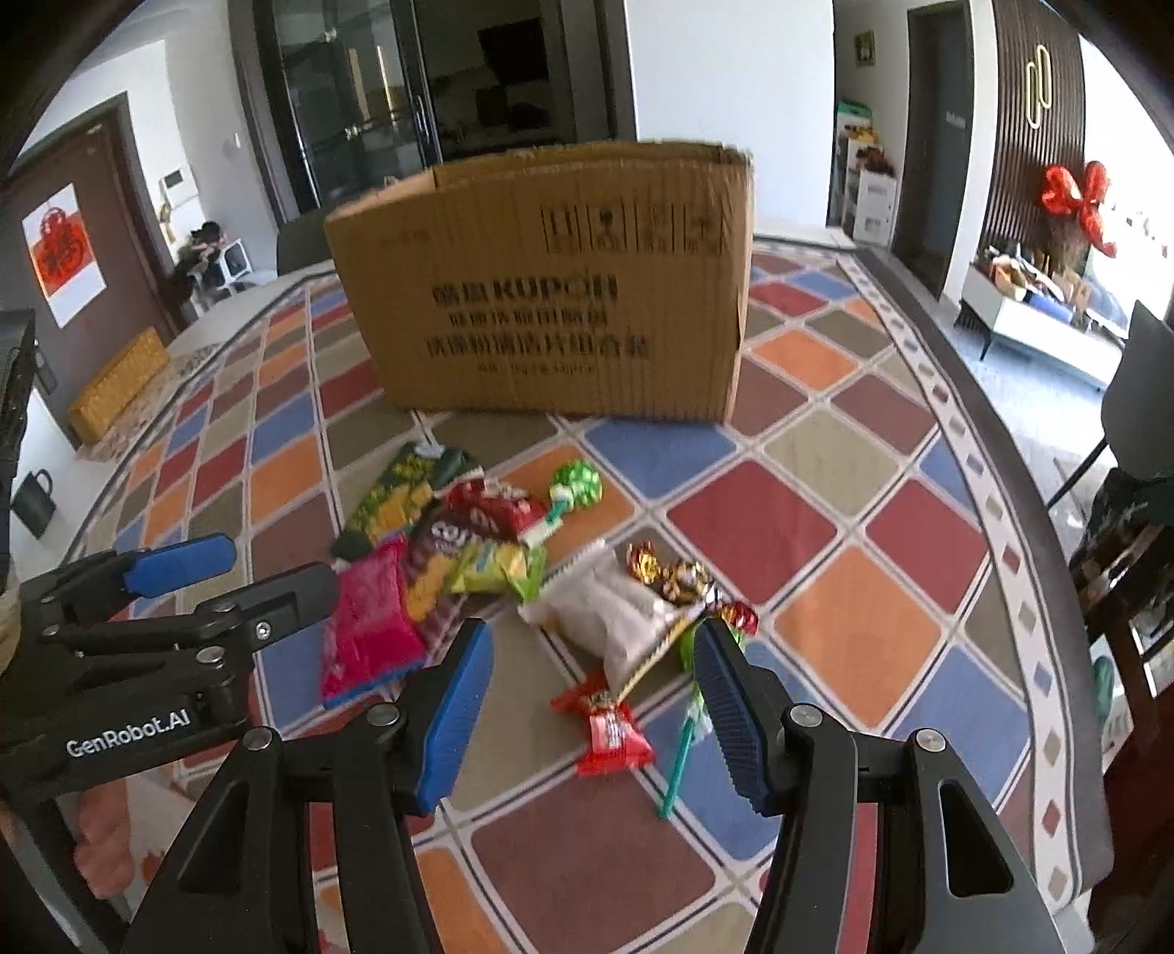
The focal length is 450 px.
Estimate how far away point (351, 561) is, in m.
0.221
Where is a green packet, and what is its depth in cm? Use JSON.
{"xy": [486, 564], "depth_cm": 18.7}
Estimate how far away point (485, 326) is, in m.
0.230
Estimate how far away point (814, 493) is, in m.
0.222
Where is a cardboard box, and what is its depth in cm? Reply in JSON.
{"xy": [572, 279], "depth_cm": 19.8}
